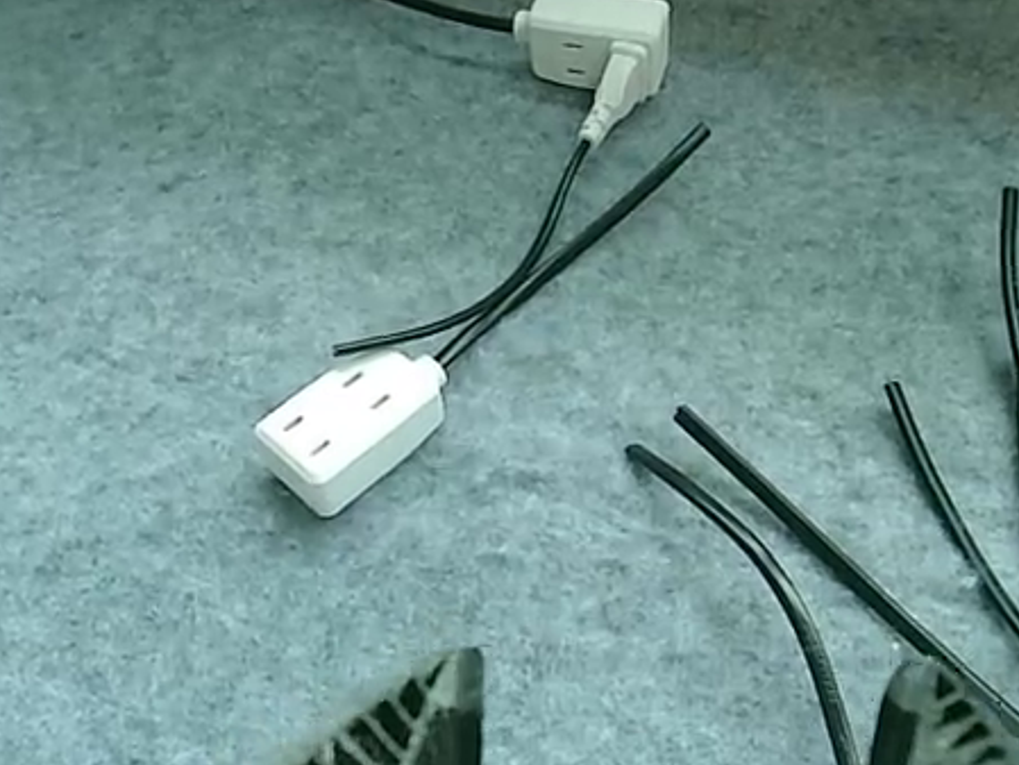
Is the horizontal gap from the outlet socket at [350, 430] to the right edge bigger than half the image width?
Yes.
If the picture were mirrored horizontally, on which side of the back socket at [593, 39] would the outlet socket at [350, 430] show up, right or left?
Right.
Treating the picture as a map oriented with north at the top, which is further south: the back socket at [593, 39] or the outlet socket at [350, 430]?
The outlet socket.
